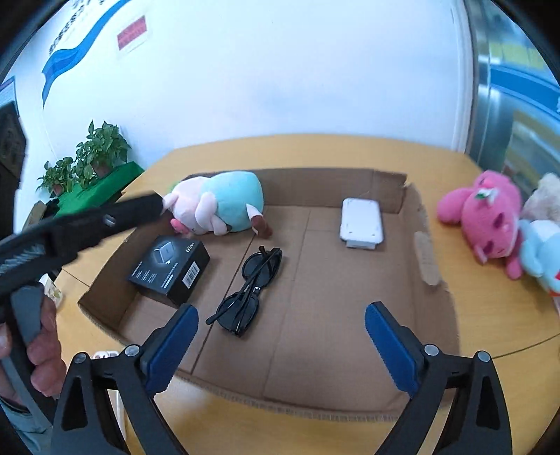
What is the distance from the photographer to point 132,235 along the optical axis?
294 mm

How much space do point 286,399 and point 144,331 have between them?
0.718ft

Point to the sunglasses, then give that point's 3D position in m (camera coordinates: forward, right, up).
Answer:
[250,287], at (0.264, -0.037, -0.056)

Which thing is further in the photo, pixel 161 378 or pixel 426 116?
pixel 426 116

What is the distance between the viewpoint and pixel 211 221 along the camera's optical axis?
326 mm

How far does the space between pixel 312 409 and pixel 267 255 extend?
0.208 meters

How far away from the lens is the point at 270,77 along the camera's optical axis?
0.622 metres

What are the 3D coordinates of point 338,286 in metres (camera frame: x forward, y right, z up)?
(0.272, 0.076, -0.057)

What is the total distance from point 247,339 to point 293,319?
60 mm

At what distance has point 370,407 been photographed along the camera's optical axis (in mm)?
158

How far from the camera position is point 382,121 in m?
0.648

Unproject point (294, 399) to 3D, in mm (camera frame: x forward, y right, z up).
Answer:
(180, 15, -162)

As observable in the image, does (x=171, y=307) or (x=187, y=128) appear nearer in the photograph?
(x=171, y=307)

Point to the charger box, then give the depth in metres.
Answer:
(170,268), 0.270 metres

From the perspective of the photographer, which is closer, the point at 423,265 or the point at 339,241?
the point at 423,265

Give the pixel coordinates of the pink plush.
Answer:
[487, 214]

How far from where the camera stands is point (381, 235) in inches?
11.53

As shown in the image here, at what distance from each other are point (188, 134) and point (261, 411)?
104.6 centimetres

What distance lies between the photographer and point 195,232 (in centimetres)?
35.8

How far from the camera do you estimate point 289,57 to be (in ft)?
1.811
